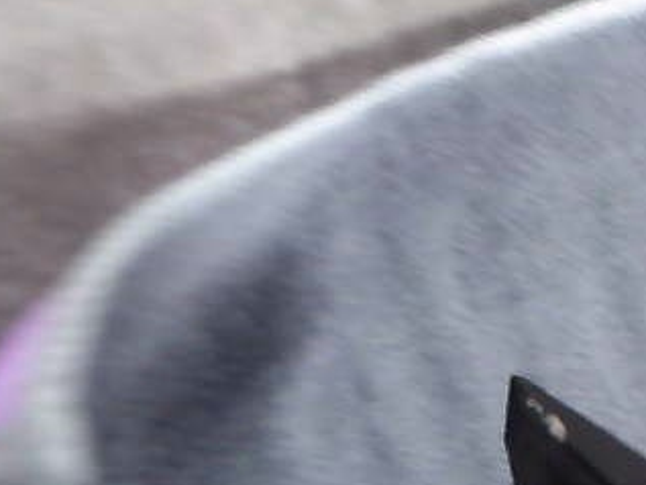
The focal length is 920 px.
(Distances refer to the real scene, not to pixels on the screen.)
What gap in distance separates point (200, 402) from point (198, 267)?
2.0 cm

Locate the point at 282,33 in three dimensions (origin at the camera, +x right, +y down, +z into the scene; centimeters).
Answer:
(-0.7, -3.5, 15.2)

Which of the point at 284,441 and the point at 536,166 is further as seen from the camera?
the point at 536,166

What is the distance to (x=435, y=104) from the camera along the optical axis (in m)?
0.169

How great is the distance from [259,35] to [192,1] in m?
0.013

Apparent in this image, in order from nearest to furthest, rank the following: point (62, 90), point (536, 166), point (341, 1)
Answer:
1. point (62, 90)
2. point (341, 1)
3. point (536, 166)

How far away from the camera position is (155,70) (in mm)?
139

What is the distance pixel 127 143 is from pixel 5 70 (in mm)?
21

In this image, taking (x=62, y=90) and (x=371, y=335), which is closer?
(x=62, y=90)

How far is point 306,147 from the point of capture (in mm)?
154

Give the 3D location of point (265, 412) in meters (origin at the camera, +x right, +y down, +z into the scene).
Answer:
(-0.009, 0.027, 0.148)

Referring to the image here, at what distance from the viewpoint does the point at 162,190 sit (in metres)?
0.139

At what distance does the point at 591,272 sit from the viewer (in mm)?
189

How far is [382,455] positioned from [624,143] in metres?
0.084

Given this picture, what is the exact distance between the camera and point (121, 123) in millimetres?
136

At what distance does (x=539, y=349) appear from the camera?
7.08 inches

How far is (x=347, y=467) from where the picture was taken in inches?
6.13

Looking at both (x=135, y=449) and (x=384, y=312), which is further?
(x=384, y=312)

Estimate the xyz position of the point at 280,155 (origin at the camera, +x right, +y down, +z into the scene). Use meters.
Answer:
(-0.007, -0.014, 0.151)

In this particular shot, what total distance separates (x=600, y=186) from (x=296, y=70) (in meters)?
0.072

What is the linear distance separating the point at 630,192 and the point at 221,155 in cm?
9.3

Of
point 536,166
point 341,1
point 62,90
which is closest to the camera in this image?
point 62,90

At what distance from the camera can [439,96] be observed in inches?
6.67
